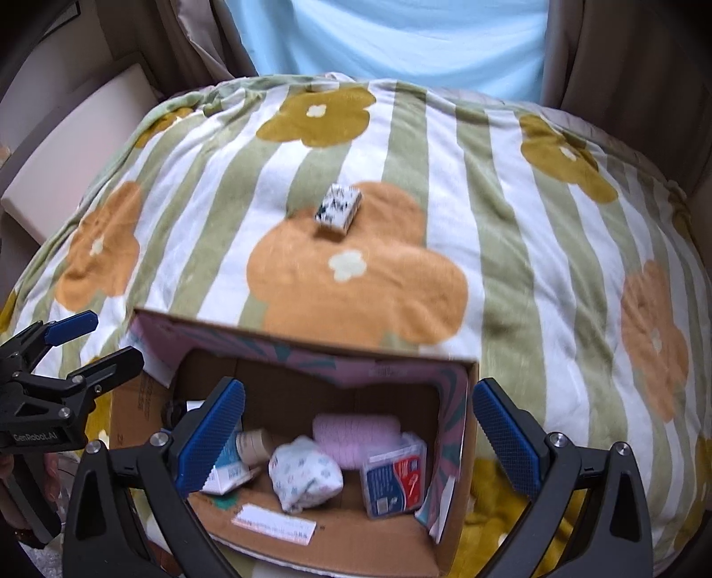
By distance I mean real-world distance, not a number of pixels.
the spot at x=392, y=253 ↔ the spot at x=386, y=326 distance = 3.6 inches
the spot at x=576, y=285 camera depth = 9.6 inches
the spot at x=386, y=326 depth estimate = 10.5 inches
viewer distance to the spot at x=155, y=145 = 15.6 inches
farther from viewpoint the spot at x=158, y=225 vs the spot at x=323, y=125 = the spot at x=323, y=125
